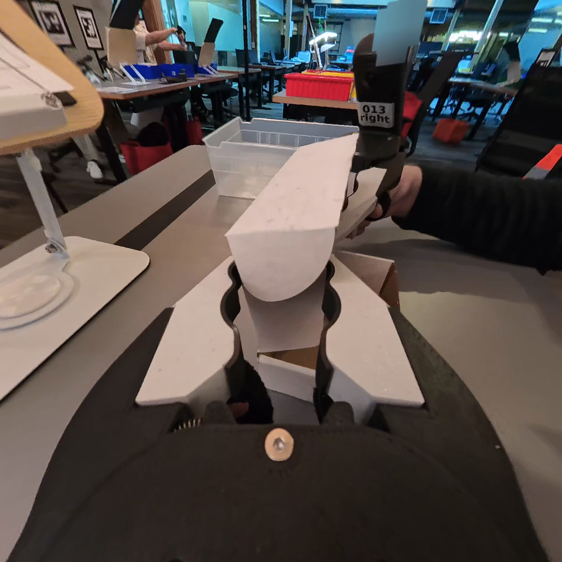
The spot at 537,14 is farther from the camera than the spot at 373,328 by 4.09 m.
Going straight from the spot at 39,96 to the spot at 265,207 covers 0.24 m.
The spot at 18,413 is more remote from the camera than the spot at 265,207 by 0.07 m.
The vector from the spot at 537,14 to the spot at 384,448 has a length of 7.75 m.
